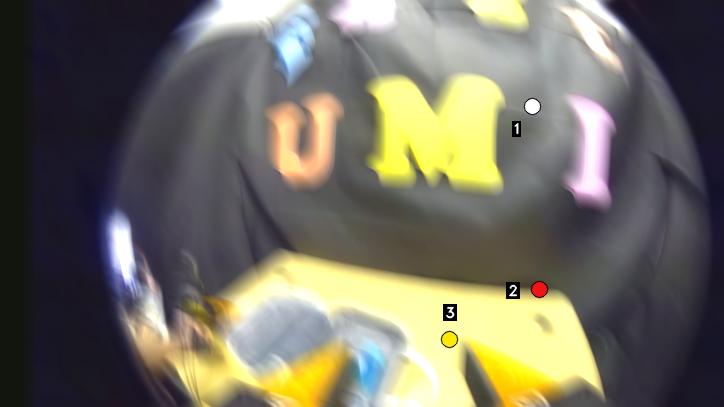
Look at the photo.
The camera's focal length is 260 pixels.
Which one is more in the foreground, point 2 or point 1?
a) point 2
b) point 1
b) point 1
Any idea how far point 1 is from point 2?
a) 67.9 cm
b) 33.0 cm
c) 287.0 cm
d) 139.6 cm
a) 67.9 cm
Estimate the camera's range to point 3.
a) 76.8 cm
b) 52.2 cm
b) 52.2 cm
